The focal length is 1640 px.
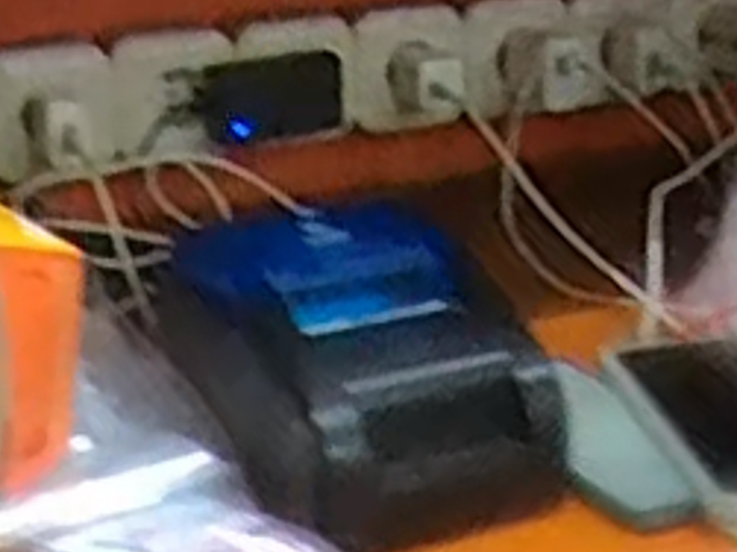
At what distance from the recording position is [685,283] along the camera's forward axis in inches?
36.50

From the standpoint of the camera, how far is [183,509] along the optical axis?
673 millimetres

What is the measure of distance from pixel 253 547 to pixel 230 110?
493 millimetres

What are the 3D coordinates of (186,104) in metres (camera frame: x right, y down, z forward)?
(-0.119, -0.112, 1.085)

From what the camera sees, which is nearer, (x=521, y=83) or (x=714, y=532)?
(x=714, y=532)

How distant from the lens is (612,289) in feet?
3.141

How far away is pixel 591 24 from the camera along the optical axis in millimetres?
1208

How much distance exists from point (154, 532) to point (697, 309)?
0.369 m

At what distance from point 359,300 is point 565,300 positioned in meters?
0.264

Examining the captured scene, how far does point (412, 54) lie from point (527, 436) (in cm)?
48.1

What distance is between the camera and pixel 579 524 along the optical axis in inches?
28.79

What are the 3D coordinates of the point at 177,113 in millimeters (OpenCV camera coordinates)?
(-125, -106, 1083)

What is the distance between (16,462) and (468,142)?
1.611ft

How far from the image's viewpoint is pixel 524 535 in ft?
2.322

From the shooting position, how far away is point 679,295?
0.925 m

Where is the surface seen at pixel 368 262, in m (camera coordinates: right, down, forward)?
(0.000, -0.006, 0.758)

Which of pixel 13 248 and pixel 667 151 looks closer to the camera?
pixel 13 248

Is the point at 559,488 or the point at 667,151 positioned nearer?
the point at 559,488

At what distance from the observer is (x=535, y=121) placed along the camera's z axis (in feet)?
3.905

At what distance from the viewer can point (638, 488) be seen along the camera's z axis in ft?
2.454

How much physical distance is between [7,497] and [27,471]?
0.014 meters
